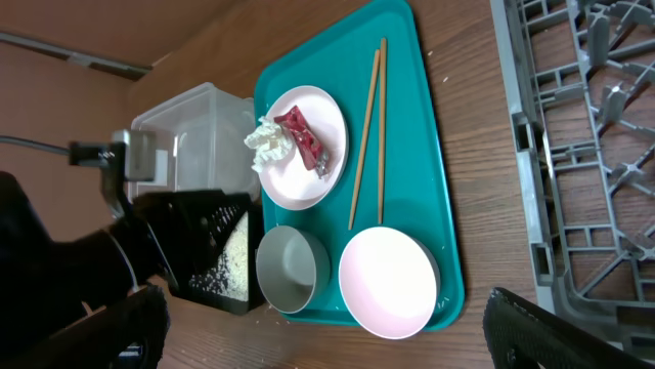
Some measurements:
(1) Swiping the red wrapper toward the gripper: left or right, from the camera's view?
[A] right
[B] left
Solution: [A] right
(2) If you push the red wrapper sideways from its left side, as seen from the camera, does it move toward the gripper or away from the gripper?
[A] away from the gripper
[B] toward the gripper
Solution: [B] toward the gripper
